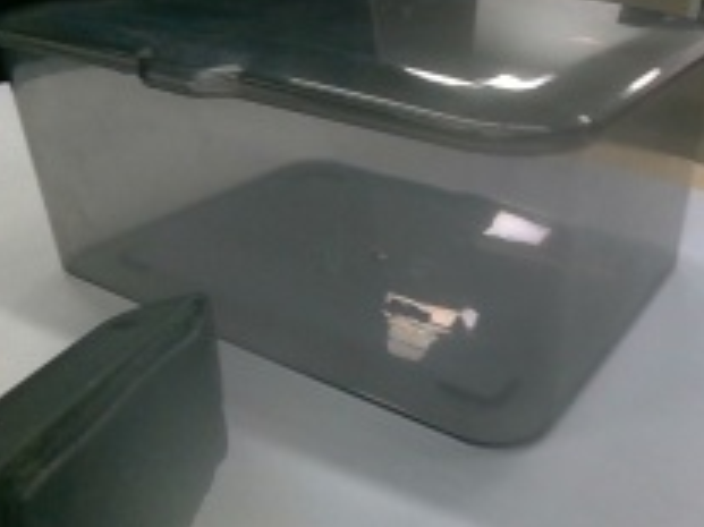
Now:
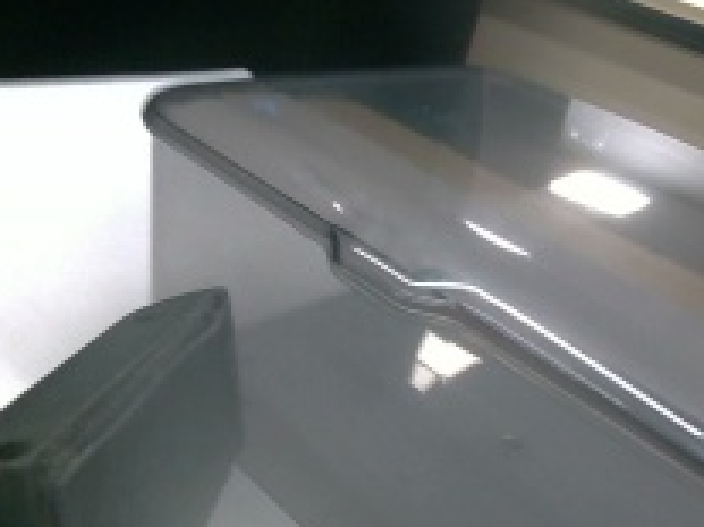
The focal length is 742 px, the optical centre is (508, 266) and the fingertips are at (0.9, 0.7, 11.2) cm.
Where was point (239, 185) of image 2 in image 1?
[70, 56]
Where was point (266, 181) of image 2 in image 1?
[88, 44]
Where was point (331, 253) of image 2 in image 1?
[141, 75]
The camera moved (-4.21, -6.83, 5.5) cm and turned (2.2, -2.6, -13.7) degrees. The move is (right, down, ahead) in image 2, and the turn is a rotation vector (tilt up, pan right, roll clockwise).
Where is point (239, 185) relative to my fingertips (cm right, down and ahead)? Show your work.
Match in image 1: (70, 56)
Lens distortion: small
Without the rotation = (70, 56) rotated by (-2.2, 2.6, 13.7) degrees = (175, 1)
Parallax in y = 1 - 185 = -184 px
Pixels from centre = 1 - 266 = -265 px
Depth = (focal length * move down - pixels from centre * move ahead) / parallax = (742 * (-6.83) - (-265) * 5.5) / (-184) = (-5067.86 - (-1457.5)) / (-184) = -3610.36 / (-184) = 19.6 cm
Right of the camera = (x - centre x) * depth / focal length = (239 - 508) * 19.6 / 742 = -7.1 cm
Down from the camera = (y - centre y) * depth / focal length = (185 - 266) * 19.6 / 742 = -2.1 cm
Offset = (right, down, depth) - fingertips = (-7.1, -2.1, 19.6) - (0.9, 0.7, 11.2) = (-8.0, -2.8, 8.4) cm
If I closed now, would that point be between the fingertips? no
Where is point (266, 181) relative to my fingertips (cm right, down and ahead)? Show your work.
Match in image 1: (88, 44)
Lens distortion: small
Without the rotation = (88, 44) rotated by (-2.2, 2.6, 13.7) degrees = (194, -7)
Parallax in y = -7 - 181 = -188 px
Pixels from centre = -7 - 266 = -273 px
Depth = (focal length * move down - pixels from centre * move ahead) / parallax = (742 * (-6.83) - (-273) * 5.5) / (-188) = (-5067.86 - (-1501.5)) / (-188) = -3566.36 / (-188) = 19.0 cm
Right of the camera = (x - centre x) * depth / focal length = (266 - 508) * 19.0 / 742 = -6.2 cm
Down from the camera = (y - centre y) * depth / focal length = (181 - 266) * 19.0 / 742 = -2.2 cm
Offset = (right, down, depth) - fingertips = (-6.2, -2.2, 19.0) - (0.9, 0.7, 11.2) = (-7.1, -2.9, 7.8) cm
If I closed now, would that point be between the fingertips? no
